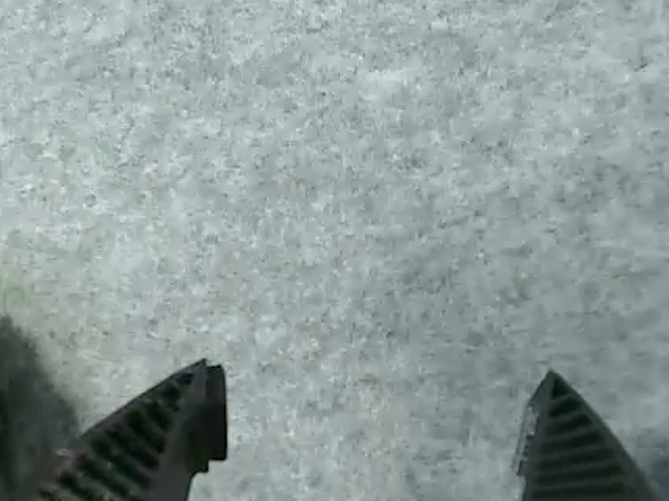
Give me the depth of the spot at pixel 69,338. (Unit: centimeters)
18.7
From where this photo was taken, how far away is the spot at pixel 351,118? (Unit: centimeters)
18.0
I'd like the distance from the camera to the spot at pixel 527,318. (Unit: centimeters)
15.8
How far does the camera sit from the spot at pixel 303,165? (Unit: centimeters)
18.0
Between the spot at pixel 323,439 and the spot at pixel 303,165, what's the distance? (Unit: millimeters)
68
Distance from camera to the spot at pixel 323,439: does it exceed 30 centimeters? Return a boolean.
false
